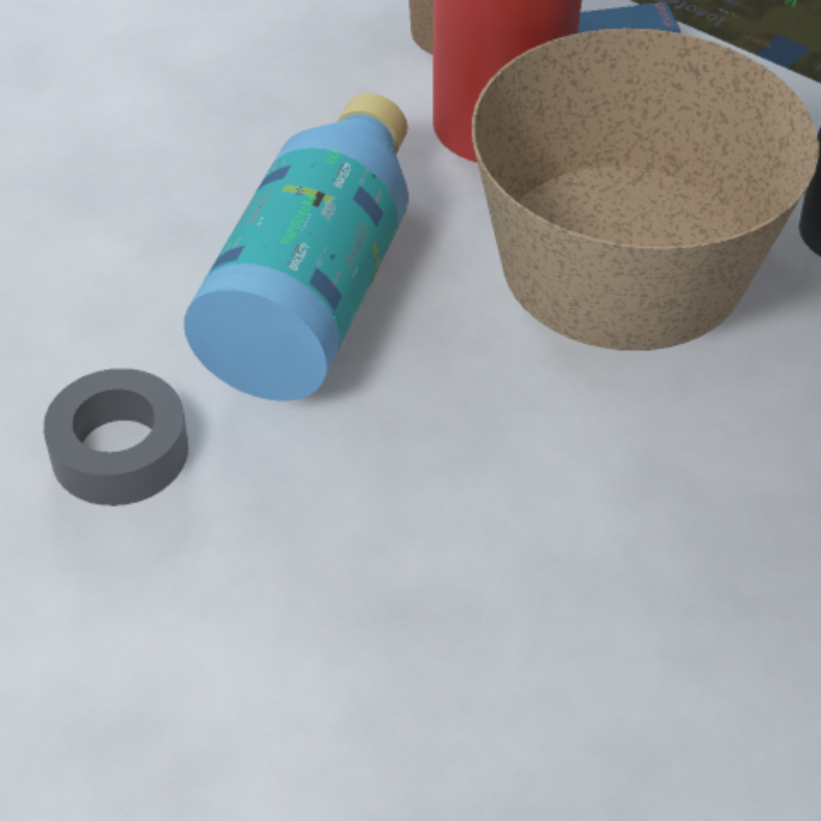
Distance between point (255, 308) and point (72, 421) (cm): 8.4
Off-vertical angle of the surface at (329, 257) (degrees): 50
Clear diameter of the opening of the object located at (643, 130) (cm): 13.5
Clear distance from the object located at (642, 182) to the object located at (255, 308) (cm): 3.3
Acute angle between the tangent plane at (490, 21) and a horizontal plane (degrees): 89
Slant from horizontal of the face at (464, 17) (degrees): 89
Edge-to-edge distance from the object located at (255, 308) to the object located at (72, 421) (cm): 1.9
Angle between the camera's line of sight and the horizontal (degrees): 49
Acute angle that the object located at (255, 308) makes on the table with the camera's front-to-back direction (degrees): 18
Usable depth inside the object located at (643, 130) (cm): 6.4
